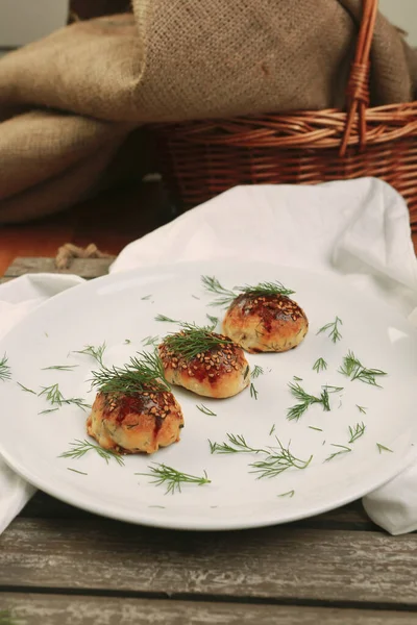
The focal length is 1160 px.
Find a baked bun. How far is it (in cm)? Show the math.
Pixel: (135, 421)
Opposite edges: (87, 423), (182, 420)
Apparent size = sqrt((182 - 87)^2 + (423 - 420)^2) = 95 px
Actual size: about 6.0 cm
Depth = focal length * actual size / apparent size = 1160 * 6.0 / 95 = 73.3 cm
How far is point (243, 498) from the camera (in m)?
0.689
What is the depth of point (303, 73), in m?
1.019
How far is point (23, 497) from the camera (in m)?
0.714
